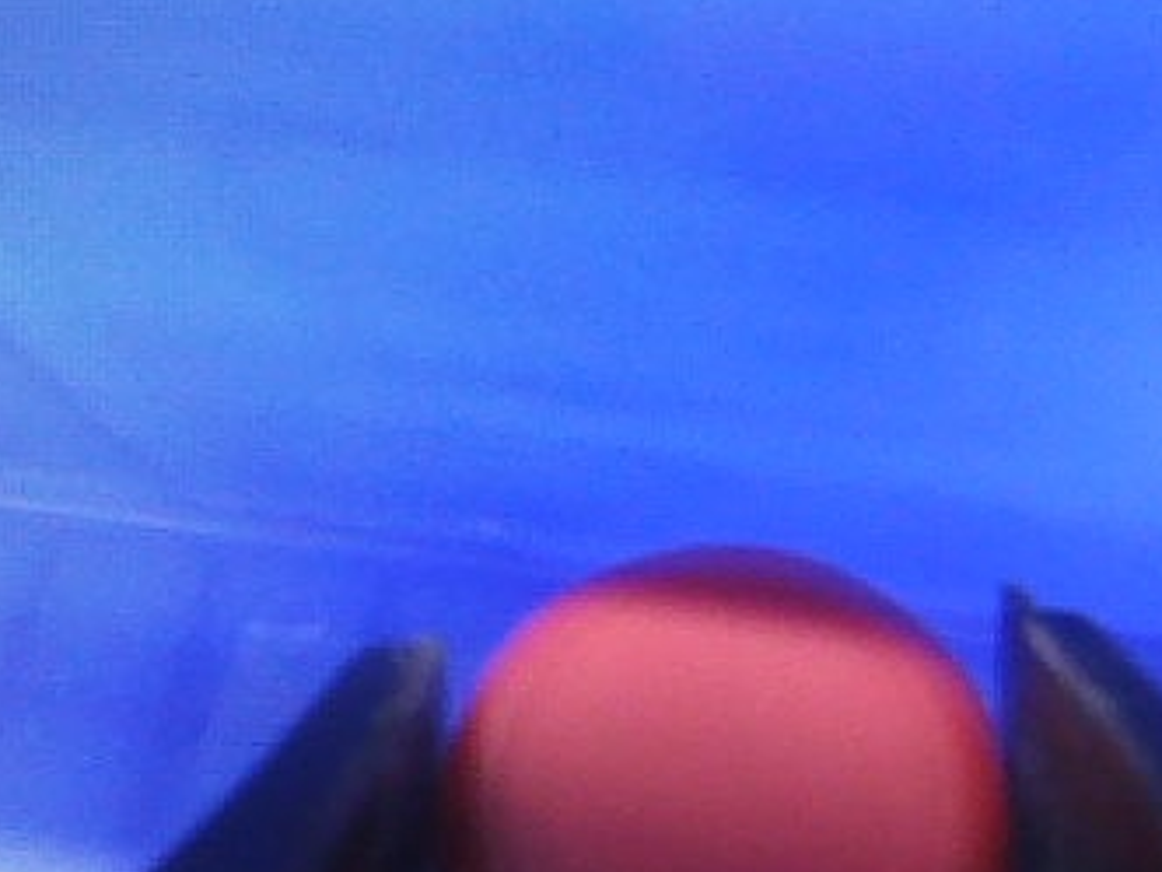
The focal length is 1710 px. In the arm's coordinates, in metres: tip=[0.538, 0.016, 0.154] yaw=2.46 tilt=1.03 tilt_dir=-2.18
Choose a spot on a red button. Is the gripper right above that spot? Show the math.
Red button: pixel (726, 817)
Where the gripper would land: (723, 756)
Error right in the picture ~ 0.001 m
Error up in the picture ~ -0.008 m
Picture right, in the arm's axes = (cos(yaw), sin(yaw)) = (cos(2.46), sin(2.46)) = (-0.777, 0.630)
Picture up, in the arm's axes = (-sin(yaw), cos(yaw)) = (-0.630, -0.777)
Move = error right * picture right + error up * picture up = 0.001 * (-0.777, 0.630) + (-0.008) * (-0.630, -0.777) = (0.004, 0.007) m
Target = tip + move = (0.538, 0.016) + (0.004, 0.007) = (0.542, 0.023) m
Length of the move = sqrt(0.004**2 + 0.007**2) = 0.008 m
Lined up (within 0.02 m)? 0.008 < 0.02, so yes
